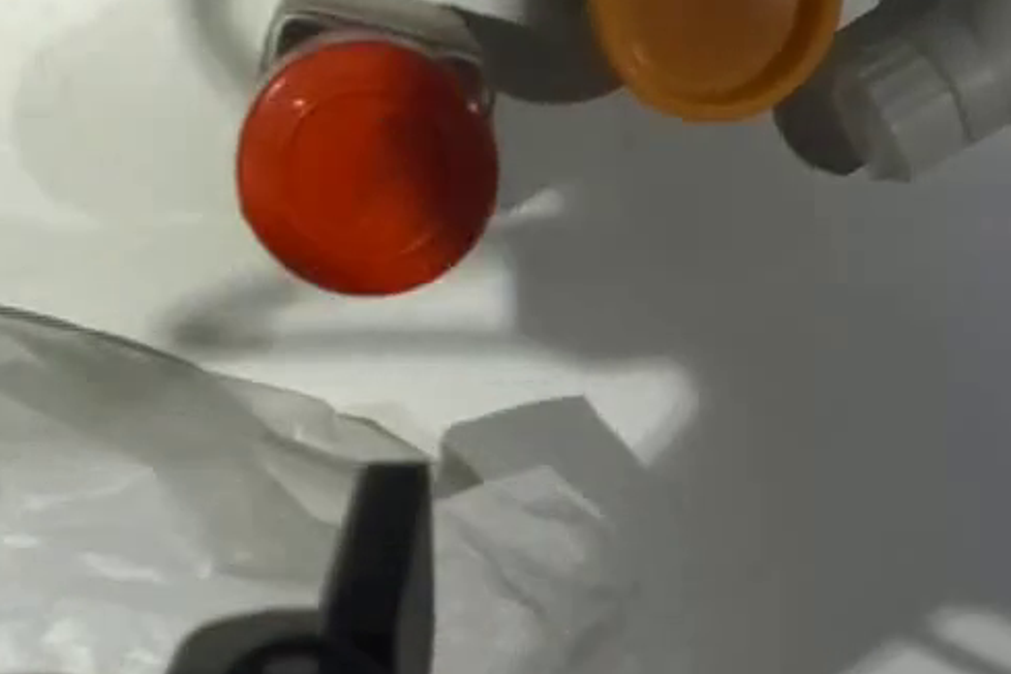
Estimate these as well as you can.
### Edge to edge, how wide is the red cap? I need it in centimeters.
4.6

